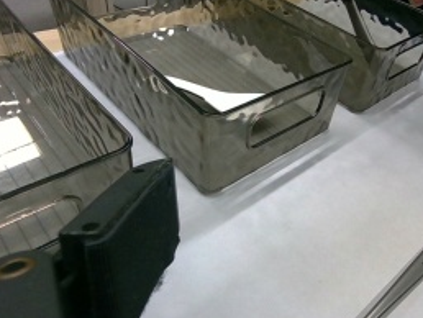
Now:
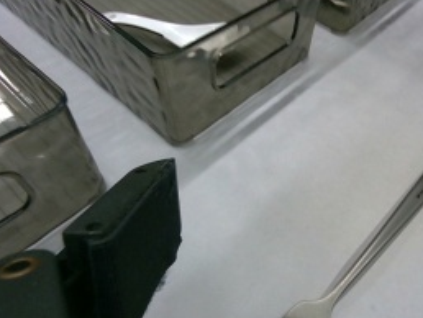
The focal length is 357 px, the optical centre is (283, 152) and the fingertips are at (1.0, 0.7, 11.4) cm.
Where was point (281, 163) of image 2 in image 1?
[298, 220]
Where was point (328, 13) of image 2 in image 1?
[347, 95]
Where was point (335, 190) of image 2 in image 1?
[347, 250]
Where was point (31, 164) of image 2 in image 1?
[93, 192]
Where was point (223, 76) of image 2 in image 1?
[253, 138]
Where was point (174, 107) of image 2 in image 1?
[211, 160]
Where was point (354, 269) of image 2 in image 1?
out of view
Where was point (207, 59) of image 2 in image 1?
[246, 122]
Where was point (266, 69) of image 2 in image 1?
[291, 136]
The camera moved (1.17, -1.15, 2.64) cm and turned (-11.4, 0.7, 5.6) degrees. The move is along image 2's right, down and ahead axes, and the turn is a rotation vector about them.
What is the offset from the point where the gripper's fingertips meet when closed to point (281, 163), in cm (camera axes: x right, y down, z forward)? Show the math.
Same point in image 1: (298, 220)
Lens distortion: small
Corrected for the turn = (298, 220) rotated by (11.4, -0.7, -5.6) degrees = (296, 147)
Parallax in y = 147 - 163 = -16 px
Pixels from centre = 147 - 152 = -5 px
Depth = (focal length * move down - pixels from centre * move ahead) / parallax = (357 * (-1.15) - (-5) * 2.64) / (-16) = (-410.55 - (-13.2)) / (-16) = -397.35 / (-16) = 24.8 cm
Right of the camera = (x - centre x) * depth / focal length = (281 - 283) * 24.8 / 357 = -0.1 cm
Down from the camera = (y - centre y) * depth / focal length = (163 - 152) * 24.8 / 357 = 0.8 cm
Offset = (right, down, depth) - fingertips = (-0.1, 0.8, 24.8) - (1.0, 0.7, 11.4) = (-1.1, 0.1, 13.4) cm
Between the fingers? no
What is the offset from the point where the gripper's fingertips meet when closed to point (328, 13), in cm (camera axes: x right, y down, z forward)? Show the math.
Same point in image 1: (347, 95)
Lens distortion: small
Corrected for the turn = (347, 95) rotated by (11.4, -0.7, -5.6) degrees = (336, 13)
Parallax in x = 336 - 328 = 8 px, too small to triangulate
Depth by eye ≈ 33.4 cm
Right of the camera = (x - centre x) * depth / focal length = (328 - 283) * 33.4 / 357 = 4.2 cm
Down from the camera = (y - centre y) * depth / focal length = (13 - 152) * 33.4 / 357 = -13.0 cm
Offset = (right, down, depth) - fingertips = (4.2, -13.0, 33.4) - (1.0, 0.7, 11.4) = (3.2, -13.7, 22.0) cm
Between the fingers? no
